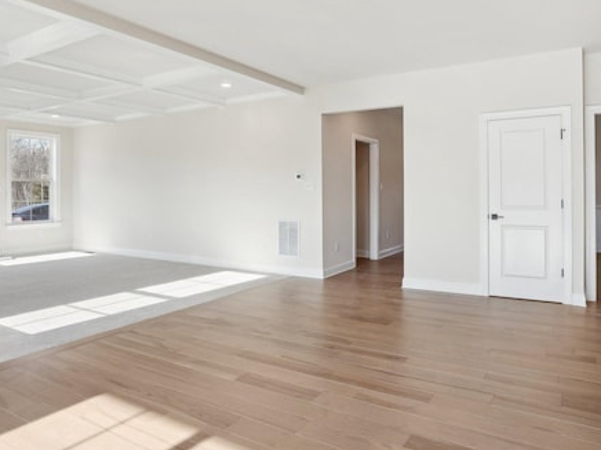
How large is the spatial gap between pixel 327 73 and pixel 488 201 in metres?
2.39

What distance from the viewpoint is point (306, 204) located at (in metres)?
6.19

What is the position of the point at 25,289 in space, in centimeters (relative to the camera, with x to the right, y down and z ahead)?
(-326, 76, 553)

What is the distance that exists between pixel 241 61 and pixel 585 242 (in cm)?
407

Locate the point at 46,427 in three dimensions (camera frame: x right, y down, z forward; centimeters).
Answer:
(-126, 100, 235)

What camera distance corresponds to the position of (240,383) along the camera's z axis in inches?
111

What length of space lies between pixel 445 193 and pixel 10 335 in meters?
4.41

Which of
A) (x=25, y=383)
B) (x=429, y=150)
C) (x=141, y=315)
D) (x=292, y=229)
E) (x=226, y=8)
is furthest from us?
(x=292, y=229)

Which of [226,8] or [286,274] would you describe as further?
[286,274]

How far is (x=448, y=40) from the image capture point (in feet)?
13.5

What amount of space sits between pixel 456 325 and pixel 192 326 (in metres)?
2.29

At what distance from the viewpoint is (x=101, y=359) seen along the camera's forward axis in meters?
3.25

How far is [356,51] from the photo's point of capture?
4.48 metres

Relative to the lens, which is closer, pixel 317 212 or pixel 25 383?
pixel 25 383

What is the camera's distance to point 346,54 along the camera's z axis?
15.0ft

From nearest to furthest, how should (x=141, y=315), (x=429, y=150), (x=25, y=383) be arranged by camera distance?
1. (x=25, y=383)
2. (x=141, y=315)
3. (x=429, y=150)

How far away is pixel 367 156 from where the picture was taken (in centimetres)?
771

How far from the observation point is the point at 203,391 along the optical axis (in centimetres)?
272

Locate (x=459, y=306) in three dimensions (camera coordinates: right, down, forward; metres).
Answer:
(1.61, 0.81, 4.54)

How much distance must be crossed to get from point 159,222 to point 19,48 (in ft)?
13.2

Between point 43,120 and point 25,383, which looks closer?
point 25,383

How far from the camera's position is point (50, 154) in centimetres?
908

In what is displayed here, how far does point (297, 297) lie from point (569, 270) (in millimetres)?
2840
